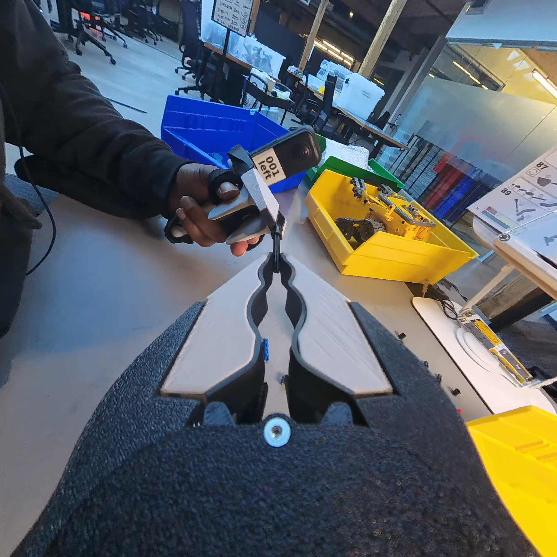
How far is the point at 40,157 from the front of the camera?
30.0 centimetres

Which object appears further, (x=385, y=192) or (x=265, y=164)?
(x=385, y=192)

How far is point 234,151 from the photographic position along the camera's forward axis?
22.5cm

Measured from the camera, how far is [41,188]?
0.30 meters

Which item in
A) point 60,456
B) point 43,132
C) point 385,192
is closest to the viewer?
point 60,456

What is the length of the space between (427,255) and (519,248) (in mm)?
119

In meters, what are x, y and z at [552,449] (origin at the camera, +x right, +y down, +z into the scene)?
(0.243, 0.150, 0.209)

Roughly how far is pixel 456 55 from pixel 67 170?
6662 mm

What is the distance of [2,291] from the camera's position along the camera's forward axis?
17.4 cm

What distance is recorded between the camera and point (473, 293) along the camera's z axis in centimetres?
243.7

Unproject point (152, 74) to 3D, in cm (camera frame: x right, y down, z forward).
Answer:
(-185.3, -304.2, 353.7)

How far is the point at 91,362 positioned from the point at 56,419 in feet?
0.13

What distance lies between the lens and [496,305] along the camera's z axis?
2.09 metres

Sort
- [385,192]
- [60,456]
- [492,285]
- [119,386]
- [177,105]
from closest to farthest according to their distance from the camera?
[119,386], [60,456], [492,285], [177,105], [385,192]

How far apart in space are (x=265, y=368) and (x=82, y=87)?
15.65 inches

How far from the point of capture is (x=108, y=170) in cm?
29.8

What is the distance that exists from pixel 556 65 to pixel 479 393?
5.45 meters

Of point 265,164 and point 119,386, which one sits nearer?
point 119,386

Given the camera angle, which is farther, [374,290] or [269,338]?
[374,290]

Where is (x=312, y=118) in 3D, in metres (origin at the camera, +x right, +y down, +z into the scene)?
(0.555, -2.558, 3.788)

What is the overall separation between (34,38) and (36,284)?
26.1cm

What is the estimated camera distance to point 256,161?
0.29 metres

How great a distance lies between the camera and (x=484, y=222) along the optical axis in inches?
14.86
